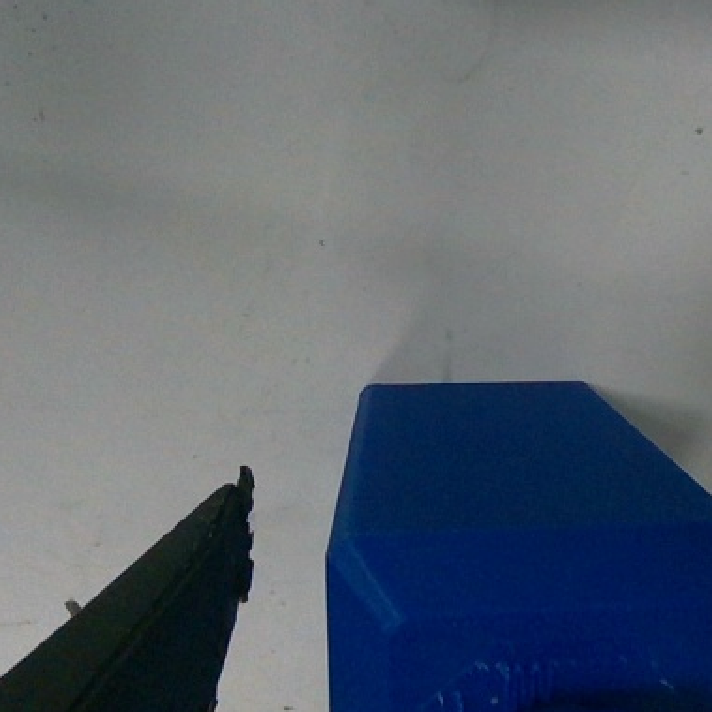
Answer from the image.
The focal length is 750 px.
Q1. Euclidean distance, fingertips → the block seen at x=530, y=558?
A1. About 2.4 centimetres from the block seen at x=530, y=558.

